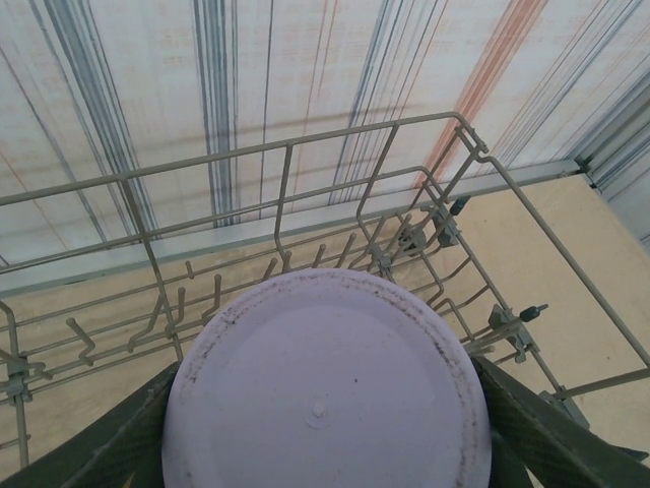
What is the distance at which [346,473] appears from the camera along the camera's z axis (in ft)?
0.230

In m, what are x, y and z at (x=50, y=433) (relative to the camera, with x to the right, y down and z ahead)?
(-0.207, 0.147, 0.299)

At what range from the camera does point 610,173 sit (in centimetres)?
59.2

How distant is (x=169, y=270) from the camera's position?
1.271 feet

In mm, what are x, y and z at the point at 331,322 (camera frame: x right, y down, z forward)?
(2, 17, 83)

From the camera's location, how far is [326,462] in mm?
71

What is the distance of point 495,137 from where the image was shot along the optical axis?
1.624ft

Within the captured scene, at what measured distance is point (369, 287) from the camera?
86 mm

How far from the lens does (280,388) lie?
0.078 m

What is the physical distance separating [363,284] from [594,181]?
66.7 centimetres

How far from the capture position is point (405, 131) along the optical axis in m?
0.423

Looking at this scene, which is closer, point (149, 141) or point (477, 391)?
point (477, 391)

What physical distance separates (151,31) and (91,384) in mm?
274

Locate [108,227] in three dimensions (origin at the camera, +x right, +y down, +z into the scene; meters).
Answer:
(-0.207, -0.014, 0.383)

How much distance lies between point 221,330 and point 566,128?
0.602 meters

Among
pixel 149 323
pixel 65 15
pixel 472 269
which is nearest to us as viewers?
pixel 65 15

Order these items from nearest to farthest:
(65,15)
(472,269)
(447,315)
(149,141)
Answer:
1. (65,15)
2. (149,141)
3. (447,315)
4. (472,269)

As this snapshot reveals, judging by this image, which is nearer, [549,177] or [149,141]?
[149,141]

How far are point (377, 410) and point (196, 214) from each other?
0.371m

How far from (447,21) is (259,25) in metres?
0.158

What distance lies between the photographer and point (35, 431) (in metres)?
0.297

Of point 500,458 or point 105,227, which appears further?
point 105,227

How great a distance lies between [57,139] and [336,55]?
220 mm
